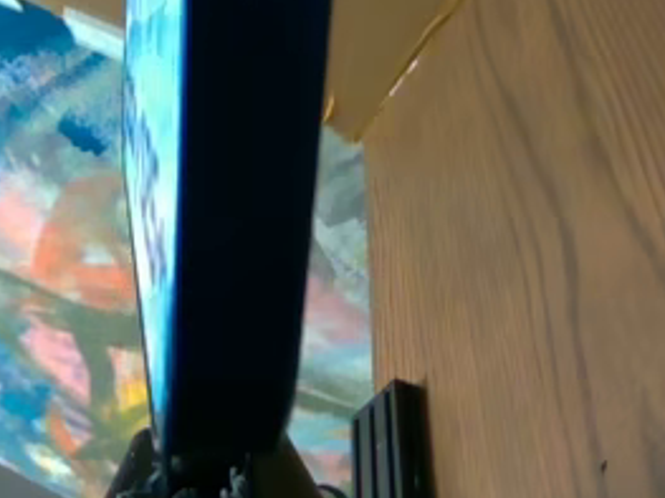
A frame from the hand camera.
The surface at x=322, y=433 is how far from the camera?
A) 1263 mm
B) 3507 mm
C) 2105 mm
A)
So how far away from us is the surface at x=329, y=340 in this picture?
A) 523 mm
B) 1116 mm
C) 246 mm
B)
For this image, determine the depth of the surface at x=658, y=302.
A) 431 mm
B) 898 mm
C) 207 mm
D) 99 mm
A)
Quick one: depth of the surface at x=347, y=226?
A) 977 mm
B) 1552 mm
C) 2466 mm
A)
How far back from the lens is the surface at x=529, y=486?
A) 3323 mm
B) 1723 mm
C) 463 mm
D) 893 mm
C)
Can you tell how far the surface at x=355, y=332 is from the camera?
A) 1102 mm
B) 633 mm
A)
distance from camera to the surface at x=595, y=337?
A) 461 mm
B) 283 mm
A)
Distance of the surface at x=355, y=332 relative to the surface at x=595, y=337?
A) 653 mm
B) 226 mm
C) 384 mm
A)
